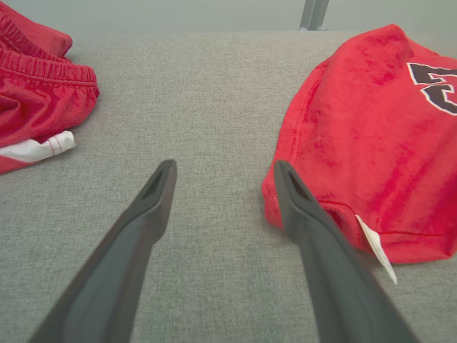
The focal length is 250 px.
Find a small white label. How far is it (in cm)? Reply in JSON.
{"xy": [372, 235], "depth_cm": 13.8}
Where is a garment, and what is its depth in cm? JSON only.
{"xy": [410, 130], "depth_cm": 19.0}
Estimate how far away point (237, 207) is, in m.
0.165
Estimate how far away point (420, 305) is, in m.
0.131
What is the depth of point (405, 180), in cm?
16.6
